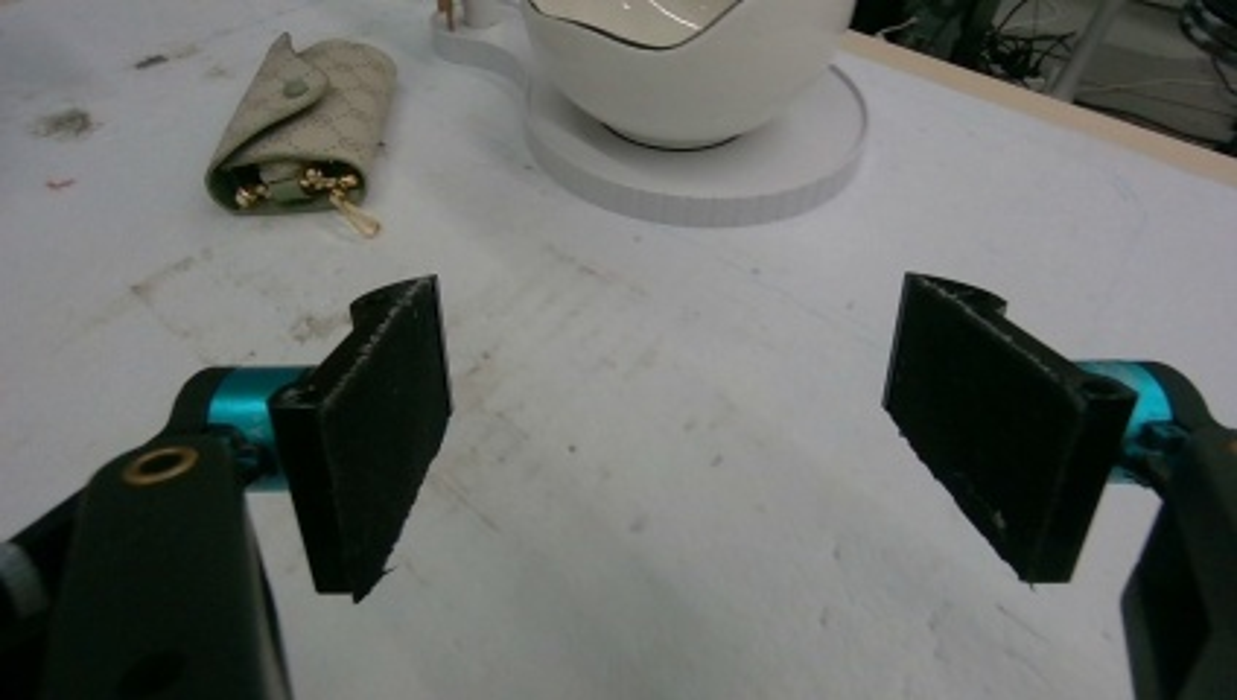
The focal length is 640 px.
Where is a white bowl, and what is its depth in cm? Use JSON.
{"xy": [681, 68], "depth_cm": 22.4}
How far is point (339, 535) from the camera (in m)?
0.07
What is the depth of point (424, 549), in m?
0.17
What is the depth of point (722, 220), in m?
0.26
